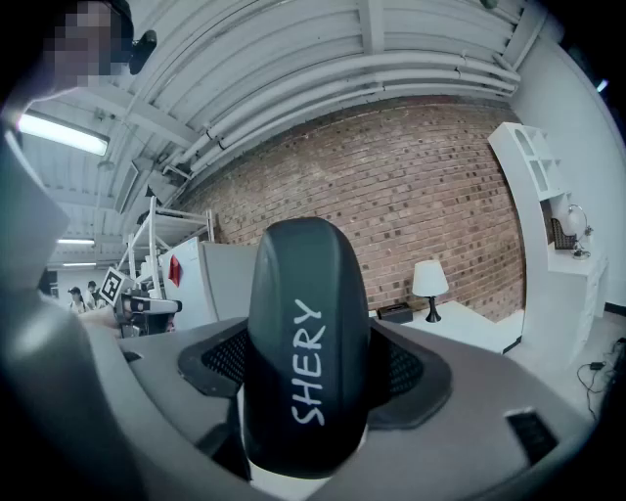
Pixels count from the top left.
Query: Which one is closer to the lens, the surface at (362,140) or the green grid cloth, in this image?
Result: can't see any green grid cloth
Query: Is there a black oblong case in view? (Y/N)
Result: Y
Query: the depth at the surface at (279,254)? Measure in inches. Leave out the unit.
Result: 3.5
